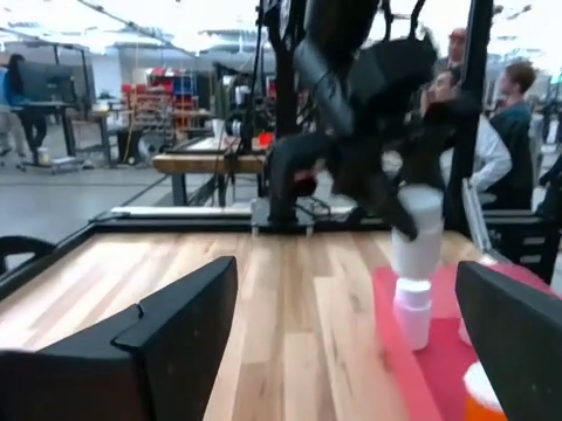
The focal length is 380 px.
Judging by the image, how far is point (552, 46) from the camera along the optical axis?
3750 mm

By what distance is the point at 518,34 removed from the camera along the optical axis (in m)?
3.756

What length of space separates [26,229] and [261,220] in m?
3.262

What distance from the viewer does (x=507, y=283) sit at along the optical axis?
84mm

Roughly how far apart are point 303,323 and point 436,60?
0.321 meters

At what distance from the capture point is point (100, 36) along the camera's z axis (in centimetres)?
475.4

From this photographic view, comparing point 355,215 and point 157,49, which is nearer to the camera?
point 355,215

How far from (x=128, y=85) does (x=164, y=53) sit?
1.926ft

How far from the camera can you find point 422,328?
1.272 feet

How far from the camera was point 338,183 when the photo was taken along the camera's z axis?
30.7 centimetres

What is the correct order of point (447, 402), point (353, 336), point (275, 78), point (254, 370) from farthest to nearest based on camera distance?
1. point (275, 78)
2. point (353, 336)
3. point (254, 370)
4. point (447, 402)

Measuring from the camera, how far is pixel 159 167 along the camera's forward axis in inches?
72.17

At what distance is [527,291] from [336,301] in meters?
0.441

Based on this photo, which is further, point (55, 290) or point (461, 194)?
point (461, 194)

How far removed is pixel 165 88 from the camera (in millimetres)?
4533

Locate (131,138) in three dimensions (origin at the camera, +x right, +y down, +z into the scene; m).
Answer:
(-1.856, -0.903, 4.961)

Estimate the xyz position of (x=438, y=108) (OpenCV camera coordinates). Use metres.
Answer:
(0.135, -0.088, 0.312)

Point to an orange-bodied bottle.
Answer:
[489,397]
